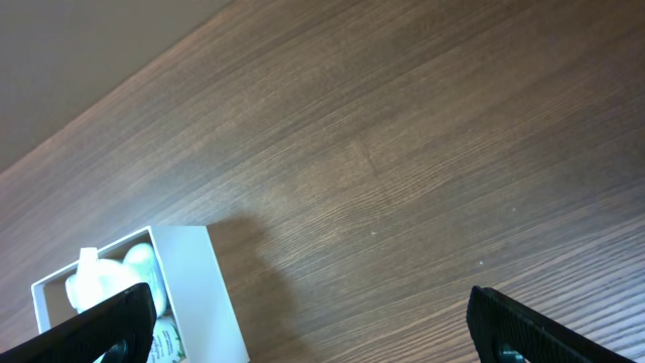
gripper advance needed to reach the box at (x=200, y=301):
20.9 centimetres
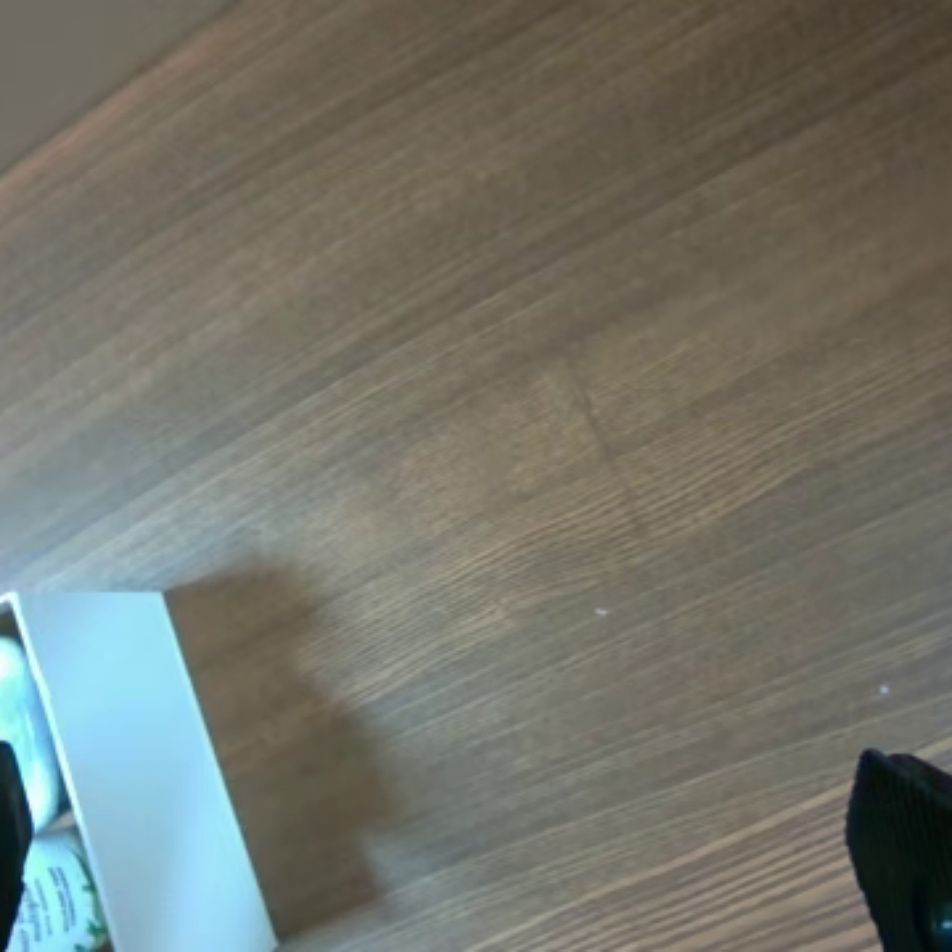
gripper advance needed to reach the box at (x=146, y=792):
20.9 centimetres
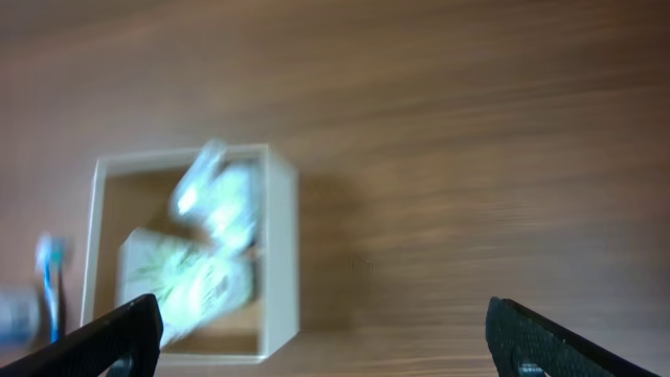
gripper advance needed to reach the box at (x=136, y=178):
28.1 centimetres
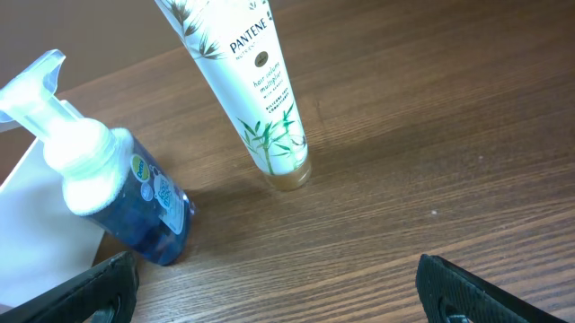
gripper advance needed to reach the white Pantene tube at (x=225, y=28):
9.5 centimetres
